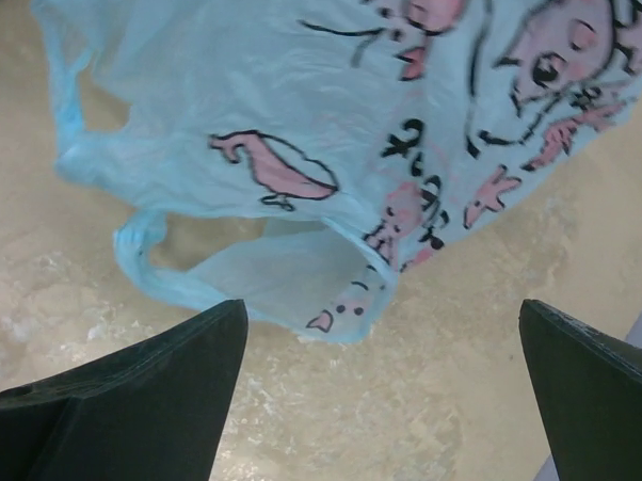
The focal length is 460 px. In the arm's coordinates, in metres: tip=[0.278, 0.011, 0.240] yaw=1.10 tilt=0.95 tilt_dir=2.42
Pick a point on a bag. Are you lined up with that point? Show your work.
Bag: at (363, 101)
Where the gripper would land if lowered straight down: (289, 291)
Offset right in the image: about 0.012 m
Offset up in the image: about 0.095 m
Image right, in the arm's axes = (cos(yaw), sin(yaw)) = (cos(1.10), sin(1.10)) = (0.454, 0.891)
Image up, in the arm's axes = (-sin(yaw), cos(yaw)) = (-0.891, 0.454)
Move = offset right * image right + offset up * image up = 0.012 * (0.454, 0.891) + 0.095 * (-0.891, 0.454) = (-0.079, 0.054) m
Goal = tip + move = (0.278, 0.011) + (-0.079, 0.054) = (0.199, 0.065) m
Length of the move = sqrt((-0.079)^2 + 0.054^2) = 0.096 m
Lined up (within 0.02 m)? 0.096 >= 0.02, so no
